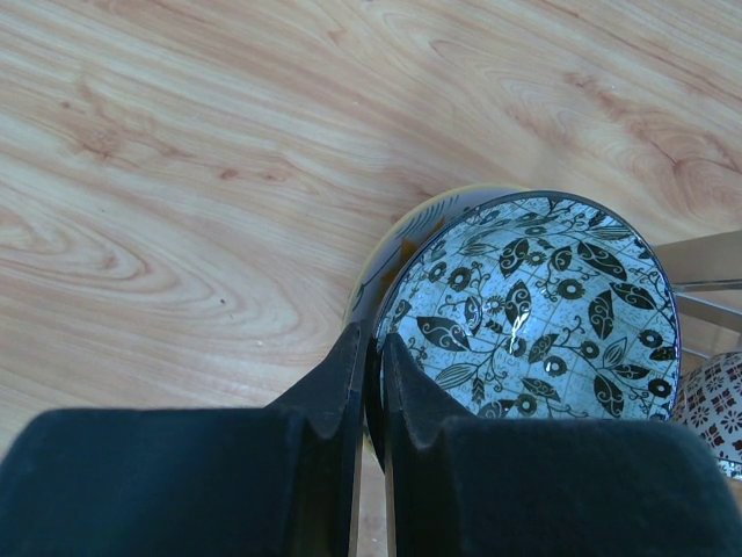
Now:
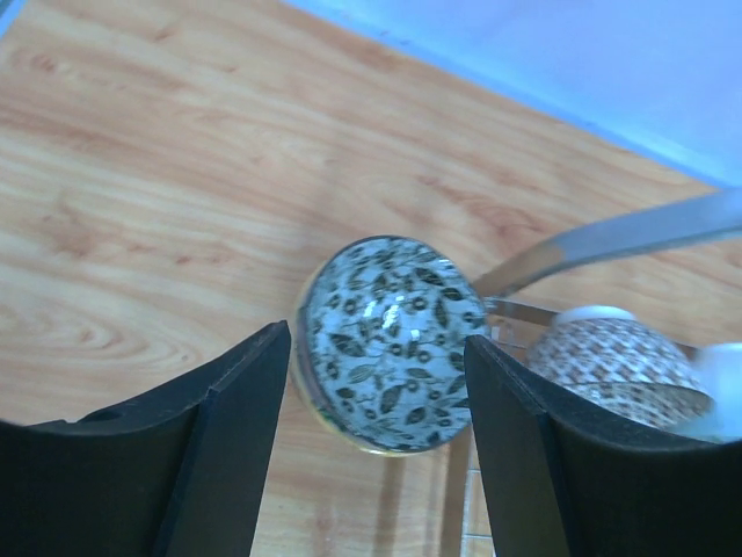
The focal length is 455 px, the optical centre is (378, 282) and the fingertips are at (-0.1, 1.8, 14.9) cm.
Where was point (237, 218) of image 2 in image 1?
[301, 120]
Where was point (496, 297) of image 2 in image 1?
[680, 290]
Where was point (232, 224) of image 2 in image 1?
[294, 128]
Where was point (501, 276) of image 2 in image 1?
[701, 260]
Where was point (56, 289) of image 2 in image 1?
[76, 200]
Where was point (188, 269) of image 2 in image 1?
[234, 187]
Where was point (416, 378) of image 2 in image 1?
[535, 395]
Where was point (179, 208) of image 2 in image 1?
[227, 100]
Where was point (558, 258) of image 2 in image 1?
out of view
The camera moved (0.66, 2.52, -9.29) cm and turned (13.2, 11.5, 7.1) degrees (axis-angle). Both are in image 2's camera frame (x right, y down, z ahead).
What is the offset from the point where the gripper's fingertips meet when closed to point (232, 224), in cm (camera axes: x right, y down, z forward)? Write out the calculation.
Same point in image 1: (294, 128)
Lens distortion: small
Without the rotation = (294, 128) rotated by (-13.2, -11.5, -7.1) degrees = (188, 250)
Shift in x = 188 - 232 = -44 px
Pixels from centre = 188 - 378 = -190 px
Depth = (focal length × move right - pixels from centre × move ahead) / shift = (455 × 0.66 - (-190) × (-9.29)) / (-44) = (300.3 - 1765.1) / (-44) = -1464.8 / (-44) = 33.3 cm
Right of the camera = (x - centre x) × depth / focal length = (232 - 378) × 33.3 / 455 = -10.7 cm
Down from the camera = (y - centre y) × depth / focal length = (224 - 282) × 33.3 / 455 = -4.2 cm
Offset = (right, down, depth) - fingertips = (-10.7, -4.2, 33.3) - (-0.1, 1.8, 14.9) = (-10.6, -6.0, 18.4) cm
If I closed now, would that point be between the fingertips? no
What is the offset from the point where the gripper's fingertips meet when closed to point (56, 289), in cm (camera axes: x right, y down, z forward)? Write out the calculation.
Same point in image 1: (76, 200)
Lens distortion: small
Without the rotation = (76, 200) rotated by (-13.2, -11.5, -7.1) degrees = (-78, 351)
Shift in x = -78 - 56 = -134 px
Pixels from centre = -78 - 378 = -456 px
Depth = (focal length × move right - pixels from centre × move ahead) / shift = (455 × 0.66 - (-456) × (-9.29)) / (-134) = (300.3 - 4236.24) / (-134) = -3935.94 / (-134) = 29.4 cm
Right of the camera ≈ -21.1 cm
Down from the camera ≈ 0.5 cm
Offset = (right, down, depth) - fingertips = (-21.1, 0.5, 29.4) - (-0.1, 1.8, 14.9) = (-21.0, -1.3, 14.5) cm
If I closed now, would that point be between the fingertips? no
